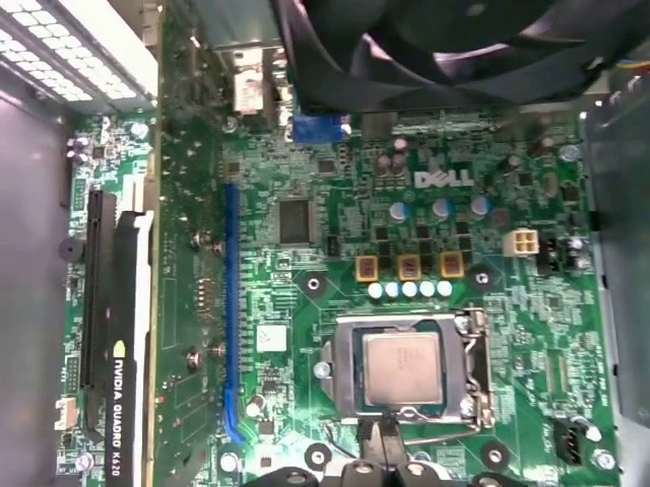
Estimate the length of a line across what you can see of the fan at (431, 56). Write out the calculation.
True size ≈ 9.4 cm
Edges: (287, 56), (620, 56)
Size in pixels = 620 - 287 = 333 px
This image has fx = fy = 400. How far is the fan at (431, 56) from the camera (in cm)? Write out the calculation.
Depth = focal length × true size / size in pixels = 400 × 9.4 / 333 = 11.3 cm
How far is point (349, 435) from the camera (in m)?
0.175
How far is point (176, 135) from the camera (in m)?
0.126
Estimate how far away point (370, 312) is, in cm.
17.9
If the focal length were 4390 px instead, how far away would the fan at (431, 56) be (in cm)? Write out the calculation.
Depth = focal length × true size / size in pixels = 4390 × 9.4 / 333 = 123.9 cm
